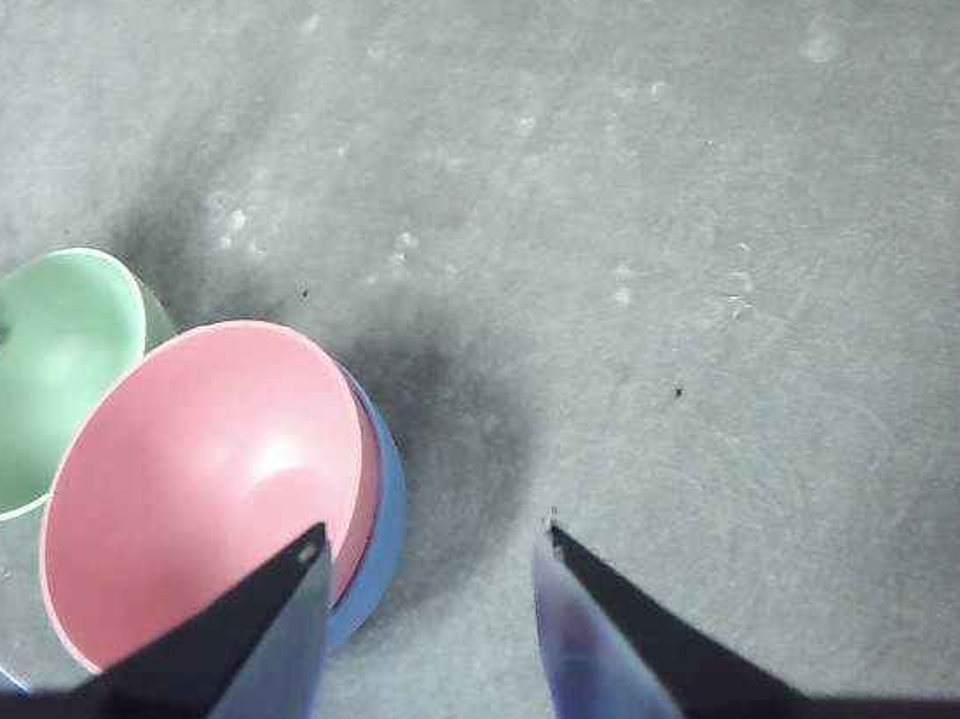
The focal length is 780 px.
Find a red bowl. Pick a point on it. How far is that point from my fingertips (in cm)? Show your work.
Where the fingertips would meet: pixel (434, 542), depth ~ 13.4 cm
Red bowl: pixel (194, 480), depth ~ 38.3 cm
Ahead = object depth - fingertip depth = 38.3 - 13.4 = 24.9 cm
Right of the fingertips ~ -11.7 cm
Down from the fingertips ~ 1.8 cm
Straight-line distance = sqrt(ahead**2 + right**2 + down**2) = sqrt(24.9**2 + (-11.7)**2 + 1.8**2) = 27.6 cm
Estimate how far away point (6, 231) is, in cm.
57.8
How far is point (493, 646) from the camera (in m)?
0.336
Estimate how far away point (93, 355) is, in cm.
45.8
